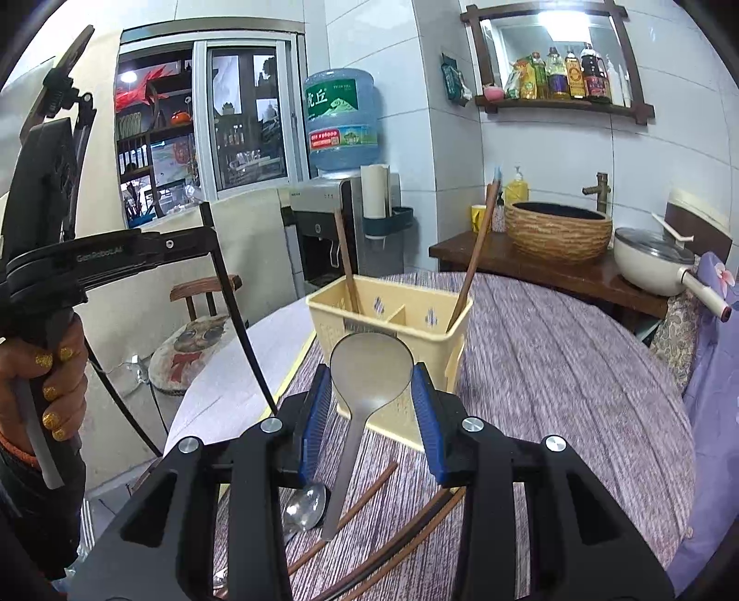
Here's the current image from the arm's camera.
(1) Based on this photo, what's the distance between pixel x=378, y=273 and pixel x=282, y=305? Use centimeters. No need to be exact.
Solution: 43cm
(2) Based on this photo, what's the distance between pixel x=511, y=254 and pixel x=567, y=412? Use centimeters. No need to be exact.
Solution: 62cm
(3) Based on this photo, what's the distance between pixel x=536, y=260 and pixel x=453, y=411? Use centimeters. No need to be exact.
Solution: 80cm
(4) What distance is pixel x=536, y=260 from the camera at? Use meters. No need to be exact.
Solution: 0.72m
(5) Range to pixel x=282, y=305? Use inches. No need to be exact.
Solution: 46in
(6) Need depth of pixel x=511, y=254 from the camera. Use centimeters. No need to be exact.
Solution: 79cm
